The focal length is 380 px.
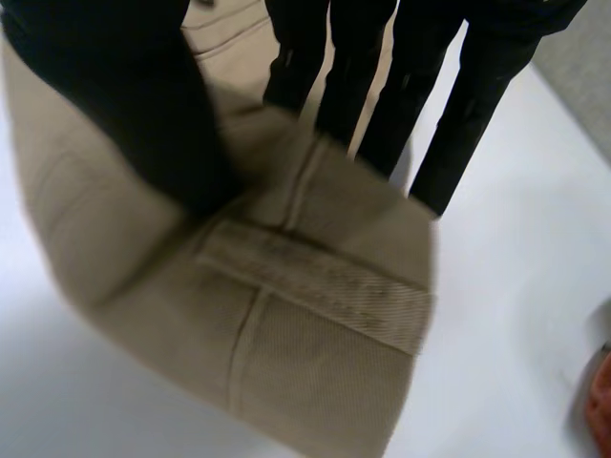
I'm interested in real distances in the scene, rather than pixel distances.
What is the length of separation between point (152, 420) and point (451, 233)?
0.792 feet

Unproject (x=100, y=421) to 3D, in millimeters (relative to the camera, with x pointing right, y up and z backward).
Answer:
(-80, -78, -148)

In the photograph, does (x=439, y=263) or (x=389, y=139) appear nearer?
(x=389, y=139)

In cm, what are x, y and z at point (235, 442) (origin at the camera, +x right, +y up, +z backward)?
(-3.0, -9.6, -16.6)

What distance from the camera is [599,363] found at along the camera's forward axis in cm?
30.9

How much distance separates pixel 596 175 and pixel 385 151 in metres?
0.516

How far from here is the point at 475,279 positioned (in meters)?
0.286

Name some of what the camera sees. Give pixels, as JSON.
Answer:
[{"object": "garment", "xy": [286, 323]}]

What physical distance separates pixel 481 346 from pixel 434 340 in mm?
43

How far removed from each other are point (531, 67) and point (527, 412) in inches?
20.74

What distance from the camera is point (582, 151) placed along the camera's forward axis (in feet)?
1.680

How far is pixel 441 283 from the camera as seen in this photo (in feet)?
0.876

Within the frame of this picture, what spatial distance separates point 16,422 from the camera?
13.8 cm

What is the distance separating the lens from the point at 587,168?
0.494 m

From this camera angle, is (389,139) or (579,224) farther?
(579,224)

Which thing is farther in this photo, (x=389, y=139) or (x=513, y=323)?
(x=513, y=323)

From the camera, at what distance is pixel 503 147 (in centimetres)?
40.4

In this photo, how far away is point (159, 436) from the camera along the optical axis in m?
0.154
